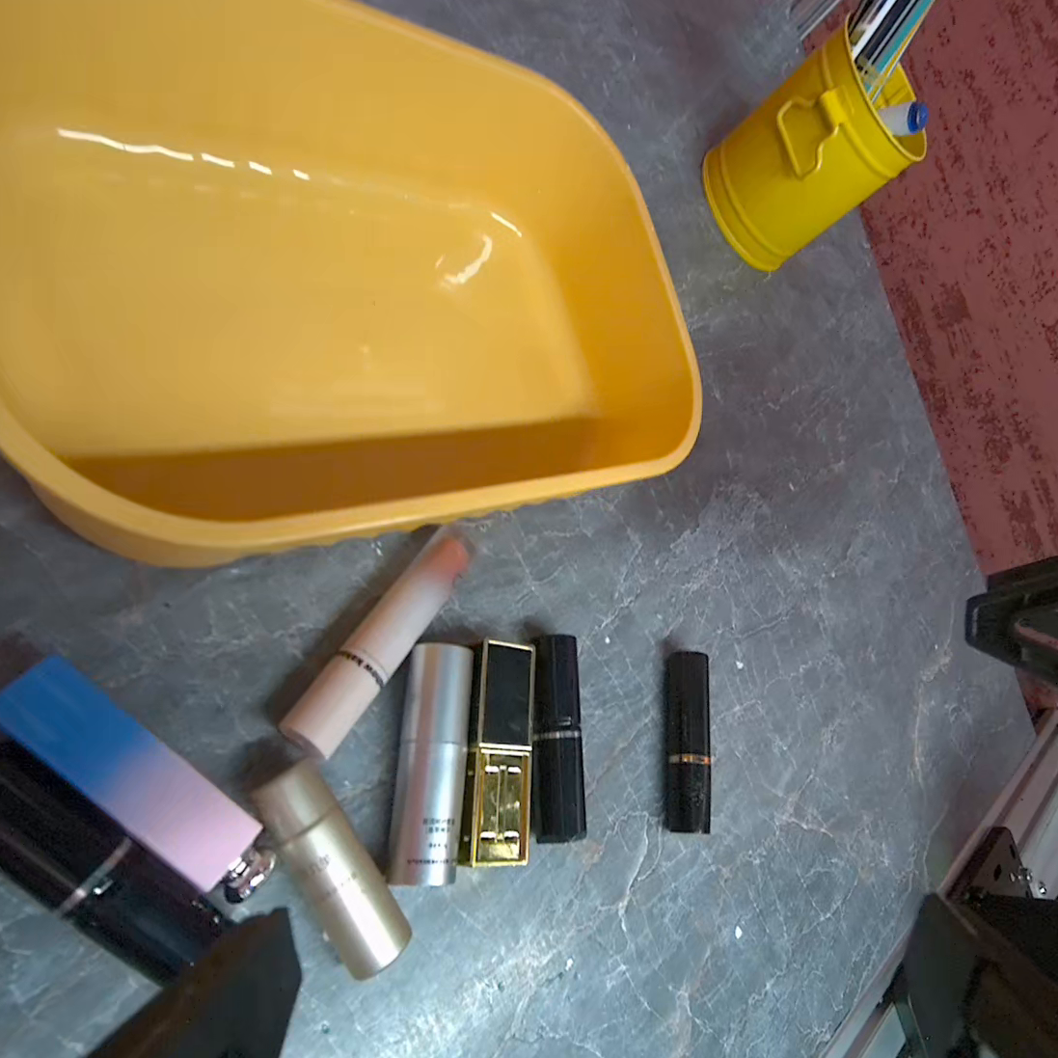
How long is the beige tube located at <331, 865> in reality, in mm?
Approximately 63 mm.
